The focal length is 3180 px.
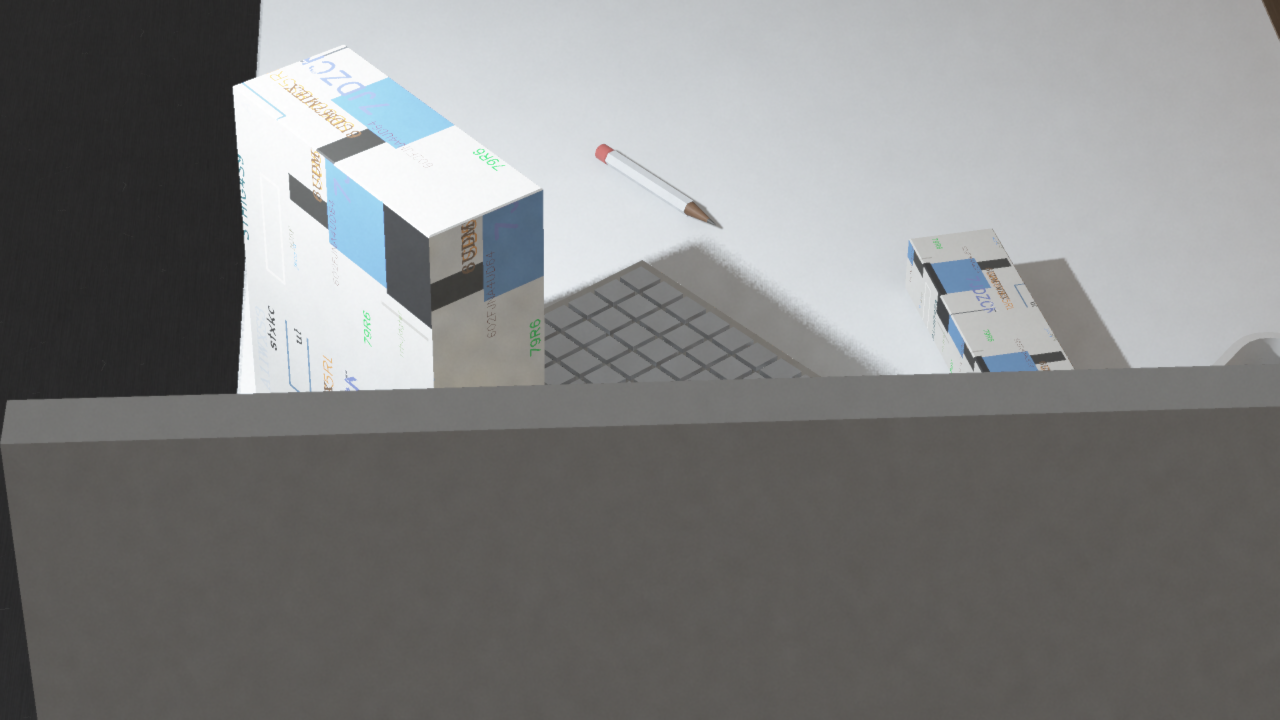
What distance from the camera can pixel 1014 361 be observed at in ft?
5.556

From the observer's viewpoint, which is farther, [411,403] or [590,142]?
[590,142]

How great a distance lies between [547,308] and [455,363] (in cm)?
24.0

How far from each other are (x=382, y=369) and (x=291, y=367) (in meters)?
0.098

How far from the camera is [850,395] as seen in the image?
904mm

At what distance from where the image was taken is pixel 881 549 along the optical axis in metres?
0.925

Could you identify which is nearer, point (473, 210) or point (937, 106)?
point (473, 210)

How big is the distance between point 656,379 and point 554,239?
16.7 centimetres

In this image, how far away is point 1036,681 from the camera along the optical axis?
0.960m

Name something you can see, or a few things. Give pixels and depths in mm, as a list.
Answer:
- box (382, 239): 1511 mm

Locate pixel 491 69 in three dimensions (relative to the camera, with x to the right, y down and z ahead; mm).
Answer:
(-93, -182, 1990)

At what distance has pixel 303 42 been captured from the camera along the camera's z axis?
2.013 m

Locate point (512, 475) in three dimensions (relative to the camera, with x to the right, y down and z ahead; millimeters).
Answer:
(-36, 33, 899)

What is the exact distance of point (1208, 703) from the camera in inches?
38.18

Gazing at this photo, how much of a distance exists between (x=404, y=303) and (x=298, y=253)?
9.5 centimetres

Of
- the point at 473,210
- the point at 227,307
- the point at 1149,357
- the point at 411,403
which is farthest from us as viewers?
the point at 227,307

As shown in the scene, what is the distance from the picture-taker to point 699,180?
1892 mm

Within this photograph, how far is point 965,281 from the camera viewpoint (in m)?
1.752
